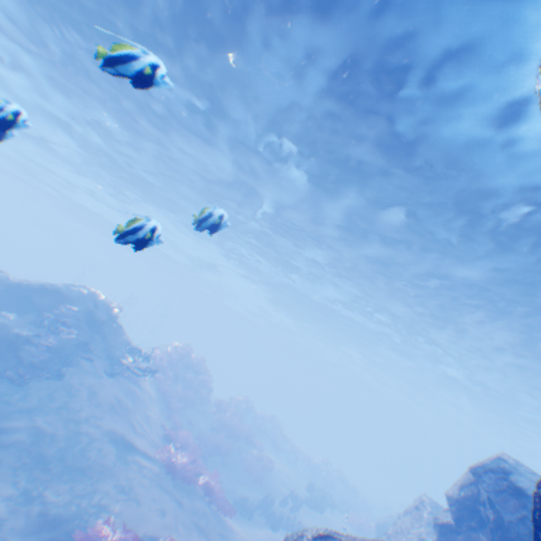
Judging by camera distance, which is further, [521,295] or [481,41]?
[521,295]

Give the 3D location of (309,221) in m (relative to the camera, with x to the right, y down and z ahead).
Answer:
(2.19, -2.72, 24.06)

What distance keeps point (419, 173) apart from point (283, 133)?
5.42 metres

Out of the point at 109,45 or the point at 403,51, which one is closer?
the point at 403,51

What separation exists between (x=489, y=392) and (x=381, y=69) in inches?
1520

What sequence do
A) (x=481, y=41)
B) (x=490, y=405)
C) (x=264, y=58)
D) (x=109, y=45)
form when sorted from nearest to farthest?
(x=481, y=41), (x=264, y=58), (x=109, y=45), (x=490, y=405)

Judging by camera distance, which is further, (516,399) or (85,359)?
(516,399)

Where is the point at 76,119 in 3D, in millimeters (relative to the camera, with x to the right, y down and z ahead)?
(-11032, -8949, 27072)

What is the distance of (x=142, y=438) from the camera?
56.5 ft

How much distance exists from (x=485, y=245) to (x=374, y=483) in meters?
50.3

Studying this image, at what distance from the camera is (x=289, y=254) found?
31421 millimetres

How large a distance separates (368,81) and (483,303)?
50.1ft

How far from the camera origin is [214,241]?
38489 millimetres

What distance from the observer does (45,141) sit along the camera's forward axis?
115ft

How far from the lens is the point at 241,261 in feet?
133

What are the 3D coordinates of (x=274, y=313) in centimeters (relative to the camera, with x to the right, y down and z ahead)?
(83, 514, 5888)

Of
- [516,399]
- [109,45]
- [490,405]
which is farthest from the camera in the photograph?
[490,405]

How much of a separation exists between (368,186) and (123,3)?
10.6 metres

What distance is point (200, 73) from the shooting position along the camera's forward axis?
631 inches

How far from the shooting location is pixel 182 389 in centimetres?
2572

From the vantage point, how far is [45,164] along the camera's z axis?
138 feet

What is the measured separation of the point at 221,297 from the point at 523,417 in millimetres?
41908

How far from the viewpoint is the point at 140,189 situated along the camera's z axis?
114 feet
